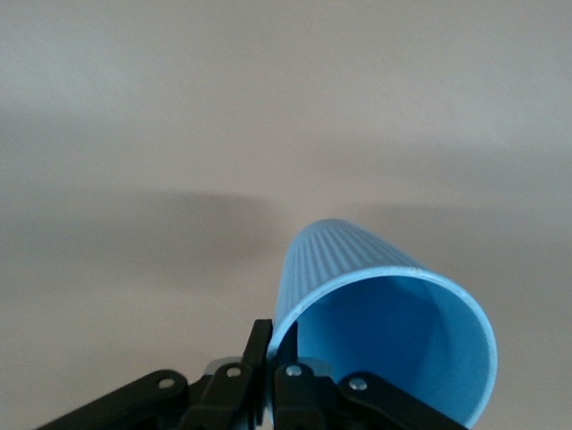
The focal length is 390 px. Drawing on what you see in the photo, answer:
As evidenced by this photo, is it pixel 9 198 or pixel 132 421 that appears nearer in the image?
pixel 132 421

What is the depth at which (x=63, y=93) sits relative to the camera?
0.284m

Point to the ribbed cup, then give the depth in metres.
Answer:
(376, 301), 0.240 metres

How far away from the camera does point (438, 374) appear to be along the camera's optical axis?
16.8cm

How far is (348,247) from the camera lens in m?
0.180

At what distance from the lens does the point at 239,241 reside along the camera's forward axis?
0.320 m

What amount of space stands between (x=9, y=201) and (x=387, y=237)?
0.302 metres

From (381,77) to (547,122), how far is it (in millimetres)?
149

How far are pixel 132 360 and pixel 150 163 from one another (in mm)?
174

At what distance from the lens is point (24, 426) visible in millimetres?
347

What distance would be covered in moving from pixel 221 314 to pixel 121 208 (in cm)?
12.1

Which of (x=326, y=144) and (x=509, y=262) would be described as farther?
(x=509, y=262)

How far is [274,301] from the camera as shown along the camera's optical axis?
33.4 centimetres

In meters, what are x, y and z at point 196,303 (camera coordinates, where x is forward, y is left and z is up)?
(0.331, 0.075, -0.075)

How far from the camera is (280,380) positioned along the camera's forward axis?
114 millimetres

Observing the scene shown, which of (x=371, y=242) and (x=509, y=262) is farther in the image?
(x=509, y=262)

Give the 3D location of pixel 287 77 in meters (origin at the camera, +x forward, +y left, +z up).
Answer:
(0.291, -0.001, 0.104)

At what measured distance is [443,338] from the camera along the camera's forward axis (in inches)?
6.92
